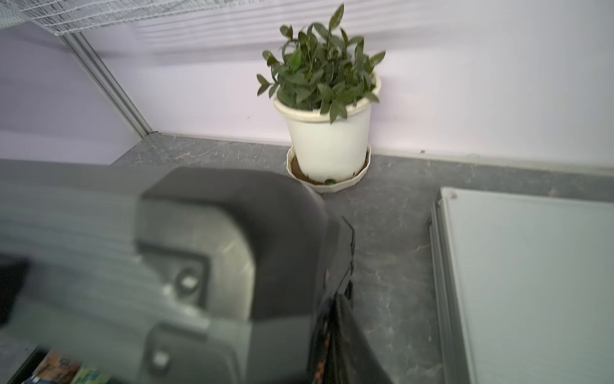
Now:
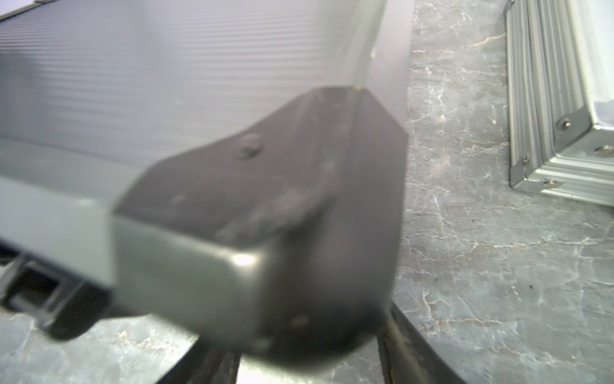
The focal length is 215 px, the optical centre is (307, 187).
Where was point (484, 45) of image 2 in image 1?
[416, 253]
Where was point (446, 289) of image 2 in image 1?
out of view
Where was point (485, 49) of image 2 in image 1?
[418, 257]
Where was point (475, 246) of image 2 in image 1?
out of view
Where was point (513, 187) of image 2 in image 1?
out of view
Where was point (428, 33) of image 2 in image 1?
[376, 235]
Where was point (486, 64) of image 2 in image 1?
[420, 274]
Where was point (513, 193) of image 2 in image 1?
out of view
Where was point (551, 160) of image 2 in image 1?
out of view
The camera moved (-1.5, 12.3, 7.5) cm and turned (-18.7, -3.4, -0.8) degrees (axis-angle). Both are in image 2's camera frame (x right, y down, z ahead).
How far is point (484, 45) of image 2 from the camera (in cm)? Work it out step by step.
In image 1: (416, 253)
Lens distortion: small, but non-square pixels can throw off triangulation
Depth by eye ≈ 21.6 cm
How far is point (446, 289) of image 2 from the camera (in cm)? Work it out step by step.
In image 1: out of view, so can't triangulate
Depth by eye ≈ 14.0 cm
